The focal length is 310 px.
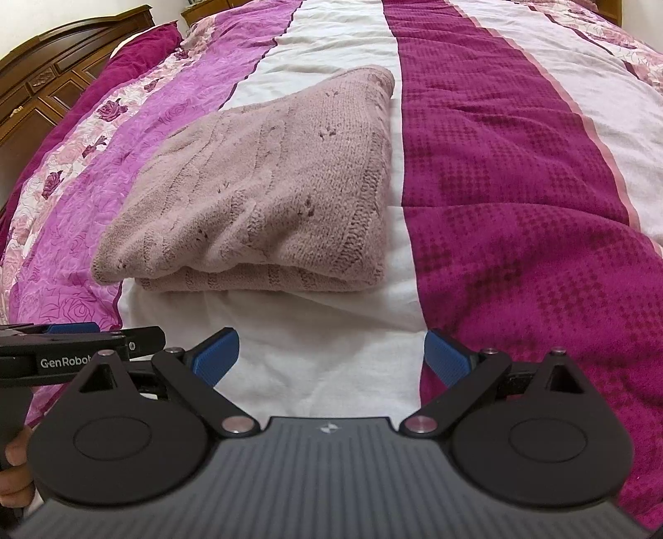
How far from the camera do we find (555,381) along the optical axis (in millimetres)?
69

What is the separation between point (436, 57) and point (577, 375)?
419mm

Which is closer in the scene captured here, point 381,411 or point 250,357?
point 381,411

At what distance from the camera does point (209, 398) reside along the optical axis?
0.063m

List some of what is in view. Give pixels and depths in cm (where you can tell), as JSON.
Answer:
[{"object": "magenta pillow", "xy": [141, 50], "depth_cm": 90.8}, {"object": "sweater", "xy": [265, 199], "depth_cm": 15.4}, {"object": "dark wooden headboard", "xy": [37, 83]}]

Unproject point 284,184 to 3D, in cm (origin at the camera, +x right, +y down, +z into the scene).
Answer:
(-2.3, -3.9, 15.3)

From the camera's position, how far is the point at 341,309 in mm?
190

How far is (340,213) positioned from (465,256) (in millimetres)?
81

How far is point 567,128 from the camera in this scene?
0.197 metres

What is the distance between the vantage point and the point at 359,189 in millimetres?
146

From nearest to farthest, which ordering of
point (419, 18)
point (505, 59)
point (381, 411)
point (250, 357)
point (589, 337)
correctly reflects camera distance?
point (589, 337) → point (381, 411) → point (250, 357) → point (505, 59) → point (419, 18)

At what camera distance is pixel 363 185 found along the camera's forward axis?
0.489 feet

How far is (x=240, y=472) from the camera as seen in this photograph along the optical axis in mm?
42

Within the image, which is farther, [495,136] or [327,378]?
[495,136]

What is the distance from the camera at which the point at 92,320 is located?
241 millimetres

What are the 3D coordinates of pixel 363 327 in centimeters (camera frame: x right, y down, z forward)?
(2.0, 4.0, 18.2)

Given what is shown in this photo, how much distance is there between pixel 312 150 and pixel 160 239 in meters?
0.113

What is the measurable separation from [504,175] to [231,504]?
0.230 m
